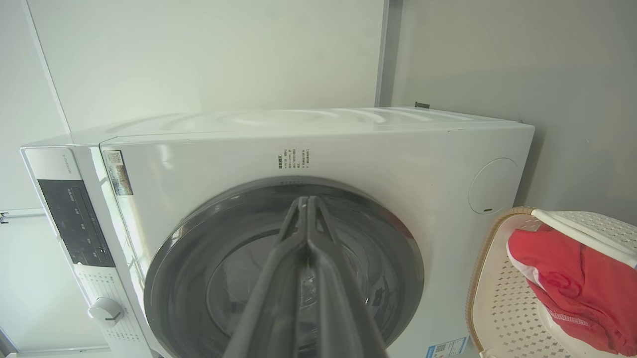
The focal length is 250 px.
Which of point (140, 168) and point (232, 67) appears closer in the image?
point (140, 168)

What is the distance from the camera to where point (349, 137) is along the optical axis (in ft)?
1.279

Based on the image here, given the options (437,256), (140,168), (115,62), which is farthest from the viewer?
(115,62)

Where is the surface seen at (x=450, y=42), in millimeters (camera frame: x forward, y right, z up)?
(683, 374, 436)

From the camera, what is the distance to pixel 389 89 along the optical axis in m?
1.057

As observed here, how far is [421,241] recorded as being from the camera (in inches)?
18.82

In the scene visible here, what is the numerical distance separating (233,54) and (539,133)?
0.956 metres

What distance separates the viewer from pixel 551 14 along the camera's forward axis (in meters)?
0.413

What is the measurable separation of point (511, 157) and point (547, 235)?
175mm

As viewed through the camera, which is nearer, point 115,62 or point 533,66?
point 533,66

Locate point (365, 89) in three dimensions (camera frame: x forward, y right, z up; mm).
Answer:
(1033, 198, 450)

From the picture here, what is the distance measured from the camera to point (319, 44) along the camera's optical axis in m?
0.930

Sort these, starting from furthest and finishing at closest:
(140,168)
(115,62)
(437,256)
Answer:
(115,62), (437,256), (140,168)

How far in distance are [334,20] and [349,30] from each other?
64 millimetres

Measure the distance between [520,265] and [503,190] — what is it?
17.0cm

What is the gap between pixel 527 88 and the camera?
0.474 metres

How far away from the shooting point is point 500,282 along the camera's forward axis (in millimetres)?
449

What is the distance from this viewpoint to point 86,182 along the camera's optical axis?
388 millimetres

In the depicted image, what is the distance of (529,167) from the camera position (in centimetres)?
48.2

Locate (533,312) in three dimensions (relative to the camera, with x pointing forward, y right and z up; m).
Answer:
(0.450, 0.409, -0.220)

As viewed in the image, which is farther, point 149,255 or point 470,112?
point 470,112

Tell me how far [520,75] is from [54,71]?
1439 mm

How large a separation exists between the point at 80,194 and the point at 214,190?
0.762 feet
